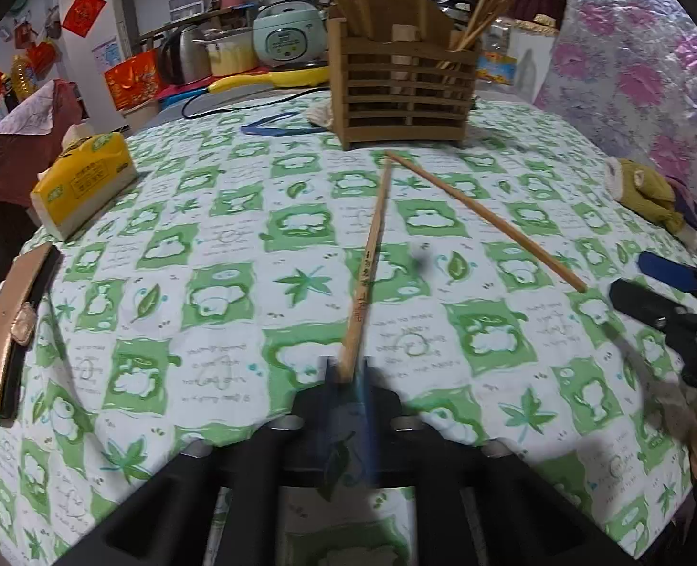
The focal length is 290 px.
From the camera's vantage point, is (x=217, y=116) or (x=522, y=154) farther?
(x=217, y=116)

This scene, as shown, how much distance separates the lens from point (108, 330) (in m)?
0.132

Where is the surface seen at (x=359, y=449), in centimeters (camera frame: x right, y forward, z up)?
(0.4, 10.2, -6.5)

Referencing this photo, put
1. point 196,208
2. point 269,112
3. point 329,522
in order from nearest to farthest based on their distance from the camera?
point 329,522
point 196,208
point 269,112

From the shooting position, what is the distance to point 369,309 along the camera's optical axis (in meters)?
0.148

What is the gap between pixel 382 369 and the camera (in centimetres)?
12.7

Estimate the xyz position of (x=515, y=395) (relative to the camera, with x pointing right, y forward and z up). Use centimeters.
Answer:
(7.9, 11.5, -5.2)

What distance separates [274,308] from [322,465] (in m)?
0.098

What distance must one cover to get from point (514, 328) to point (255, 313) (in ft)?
0.453

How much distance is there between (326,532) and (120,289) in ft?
0.603

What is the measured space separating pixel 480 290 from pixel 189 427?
166mm

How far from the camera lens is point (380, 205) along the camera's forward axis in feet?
0.681

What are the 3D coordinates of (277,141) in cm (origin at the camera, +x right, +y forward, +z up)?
(-7.5, 28.3, 15.2)

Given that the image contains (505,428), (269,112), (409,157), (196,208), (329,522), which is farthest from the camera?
(269,112)

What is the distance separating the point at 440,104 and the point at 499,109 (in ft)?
0.950

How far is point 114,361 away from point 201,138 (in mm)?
304

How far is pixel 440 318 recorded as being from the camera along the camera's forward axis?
0.475 ft

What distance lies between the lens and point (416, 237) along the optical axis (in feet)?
0.608

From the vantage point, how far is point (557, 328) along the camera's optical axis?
0.140 m

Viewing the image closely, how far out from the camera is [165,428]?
0.330 feet

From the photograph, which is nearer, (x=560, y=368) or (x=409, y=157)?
(x=560, y=368)

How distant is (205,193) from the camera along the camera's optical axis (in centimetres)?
22.2
